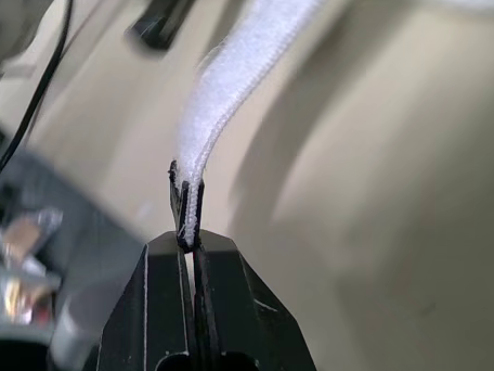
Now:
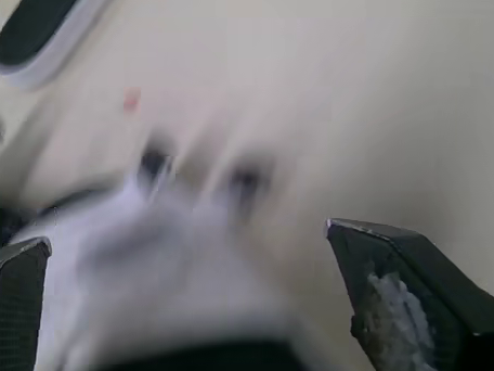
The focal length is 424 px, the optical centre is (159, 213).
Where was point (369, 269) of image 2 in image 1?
on the gripper
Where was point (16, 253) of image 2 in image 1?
on the gripper
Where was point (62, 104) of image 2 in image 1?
out of view
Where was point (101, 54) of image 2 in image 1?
out of view
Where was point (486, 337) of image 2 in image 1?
on the gripper
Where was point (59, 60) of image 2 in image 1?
out of view
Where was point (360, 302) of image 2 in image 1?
on the gripper
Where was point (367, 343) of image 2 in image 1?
on the gripper
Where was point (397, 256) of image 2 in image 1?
on the gripper
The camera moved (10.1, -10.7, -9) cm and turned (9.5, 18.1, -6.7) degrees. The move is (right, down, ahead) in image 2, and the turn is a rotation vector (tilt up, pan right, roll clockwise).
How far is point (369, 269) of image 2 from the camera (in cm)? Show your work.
In image 1: it moves with the camera, so can't triangulate
Estimated depth ~ 8.2 cm
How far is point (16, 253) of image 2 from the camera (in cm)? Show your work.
In image 1: it moves with the camera, so can't triangulate
Estimated depth ~ 8.6 cm
